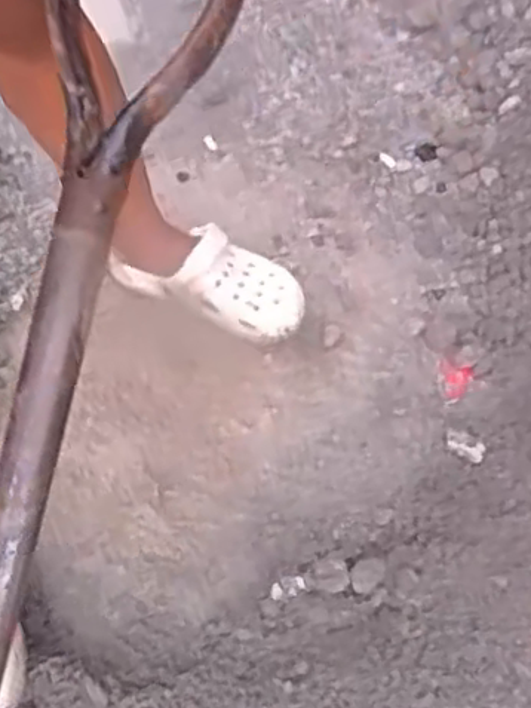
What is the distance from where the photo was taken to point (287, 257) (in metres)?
1.14

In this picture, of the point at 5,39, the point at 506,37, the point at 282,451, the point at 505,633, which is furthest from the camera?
the point at 506,37

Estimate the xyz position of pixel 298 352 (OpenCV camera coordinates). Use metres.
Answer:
(0.040, 0.000, 1.063)

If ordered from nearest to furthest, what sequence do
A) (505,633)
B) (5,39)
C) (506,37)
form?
(5,39)
(505,633)
(506,37)

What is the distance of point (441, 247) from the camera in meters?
1.14

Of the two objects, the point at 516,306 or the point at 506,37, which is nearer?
the point at 516,306

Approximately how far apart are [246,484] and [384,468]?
155 mm

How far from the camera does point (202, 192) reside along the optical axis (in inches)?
47.75

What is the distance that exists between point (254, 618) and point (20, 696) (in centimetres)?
23.0

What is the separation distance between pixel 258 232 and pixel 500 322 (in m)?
0.34

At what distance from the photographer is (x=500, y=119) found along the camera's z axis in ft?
4.03

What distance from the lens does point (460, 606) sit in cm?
86.9

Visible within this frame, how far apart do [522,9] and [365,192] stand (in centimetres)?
43.0

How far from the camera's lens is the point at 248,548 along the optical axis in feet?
2.91

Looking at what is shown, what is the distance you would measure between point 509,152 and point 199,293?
462 millimetres

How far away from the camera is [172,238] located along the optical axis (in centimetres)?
107.5

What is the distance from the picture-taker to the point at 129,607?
2.664 feet

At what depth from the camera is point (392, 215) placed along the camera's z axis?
1169 millimetres

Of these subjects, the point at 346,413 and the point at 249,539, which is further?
the point at 346,413

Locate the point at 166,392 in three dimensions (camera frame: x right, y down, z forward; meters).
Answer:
(-0.111, 0.045, 0.997)

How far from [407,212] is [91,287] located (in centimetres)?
72.5

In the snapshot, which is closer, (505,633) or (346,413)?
(505,633)

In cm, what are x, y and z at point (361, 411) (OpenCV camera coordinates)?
(11.1, 6.9, 101.9)
